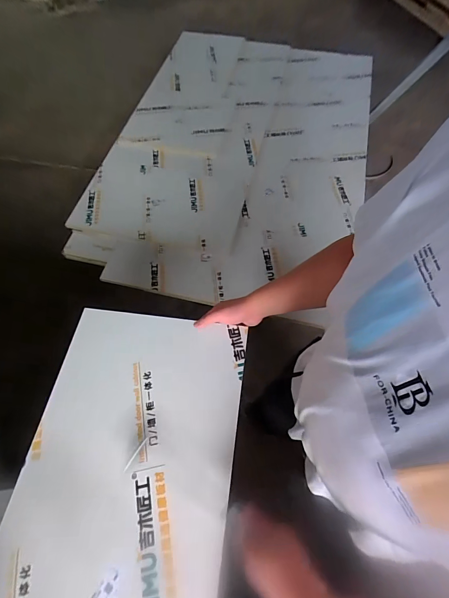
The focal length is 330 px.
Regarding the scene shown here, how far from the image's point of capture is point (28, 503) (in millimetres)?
552

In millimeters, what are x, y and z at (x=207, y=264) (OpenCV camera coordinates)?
(-67, -134, 1282)

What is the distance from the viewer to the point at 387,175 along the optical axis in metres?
2.402

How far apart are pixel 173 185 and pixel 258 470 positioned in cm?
128.1

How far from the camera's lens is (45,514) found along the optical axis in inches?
21.47

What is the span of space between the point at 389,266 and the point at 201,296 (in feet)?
3.246

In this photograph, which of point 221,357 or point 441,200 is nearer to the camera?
point 441,200

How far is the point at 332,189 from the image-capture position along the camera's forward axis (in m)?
1.522

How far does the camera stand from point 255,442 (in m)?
1.340

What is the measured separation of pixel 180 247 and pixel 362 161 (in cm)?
102.7

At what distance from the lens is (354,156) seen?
162.7 cm

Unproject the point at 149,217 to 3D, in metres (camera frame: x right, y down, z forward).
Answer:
(-0.322, -0.350, 1.400)

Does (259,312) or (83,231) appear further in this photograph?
(83,231)

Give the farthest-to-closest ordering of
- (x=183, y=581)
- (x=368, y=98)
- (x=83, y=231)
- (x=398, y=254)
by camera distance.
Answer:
(x=368, y=98) → (x=83, y=231) → (x=183, y=581) → (x=398, y=254)

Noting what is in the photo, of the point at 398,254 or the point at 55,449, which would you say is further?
the point at 55,449

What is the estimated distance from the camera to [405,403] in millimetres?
263

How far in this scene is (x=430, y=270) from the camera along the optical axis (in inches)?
9.67

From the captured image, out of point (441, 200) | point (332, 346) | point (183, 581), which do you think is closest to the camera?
point (441, 200)

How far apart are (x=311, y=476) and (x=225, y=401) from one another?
20.0cm

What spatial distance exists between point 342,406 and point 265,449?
111.2cm

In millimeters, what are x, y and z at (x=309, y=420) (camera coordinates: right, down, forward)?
(106, 152, 406)

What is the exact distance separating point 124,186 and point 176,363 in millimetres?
1069

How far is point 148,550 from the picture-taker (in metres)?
0.521
